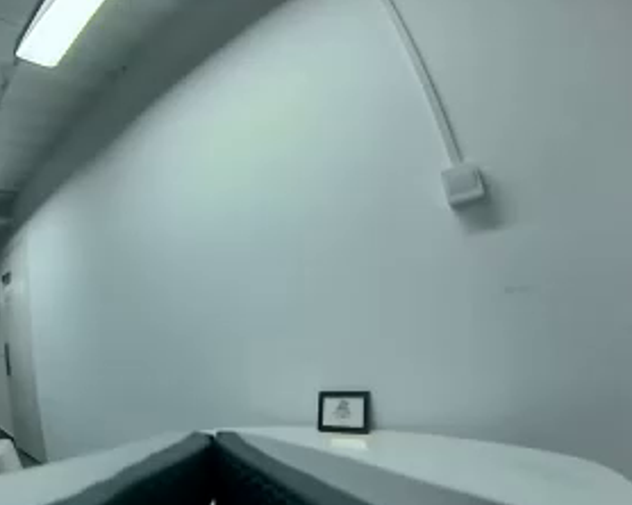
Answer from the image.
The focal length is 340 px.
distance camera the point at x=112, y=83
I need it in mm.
The depth is 1598 millimeters.
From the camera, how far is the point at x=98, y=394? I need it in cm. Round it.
Maybe 150 centimeters.
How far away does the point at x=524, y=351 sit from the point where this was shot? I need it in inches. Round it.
Around 30 inches.
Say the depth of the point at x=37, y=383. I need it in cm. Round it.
The depth is 191 centimeters.
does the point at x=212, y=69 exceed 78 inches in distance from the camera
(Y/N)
N
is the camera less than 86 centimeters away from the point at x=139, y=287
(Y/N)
N
